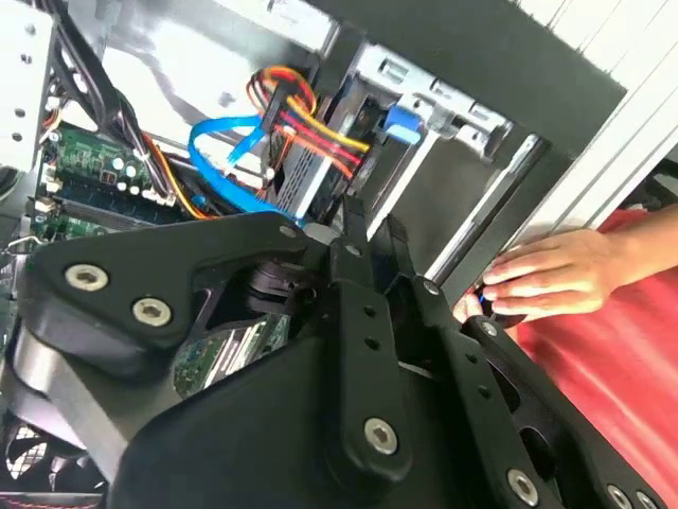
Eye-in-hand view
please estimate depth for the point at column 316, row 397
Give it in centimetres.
7.3 centimeters

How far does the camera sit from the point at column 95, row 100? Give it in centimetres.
19.3 centimeters

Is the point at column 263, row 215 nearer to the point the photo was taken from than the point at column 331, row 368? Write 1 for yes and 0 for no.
0

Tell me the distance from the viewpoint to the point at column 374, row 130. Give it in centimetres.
19.4 centimeters

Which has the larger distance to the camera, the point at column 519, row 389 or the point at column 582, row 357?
The point at column 582, row 357

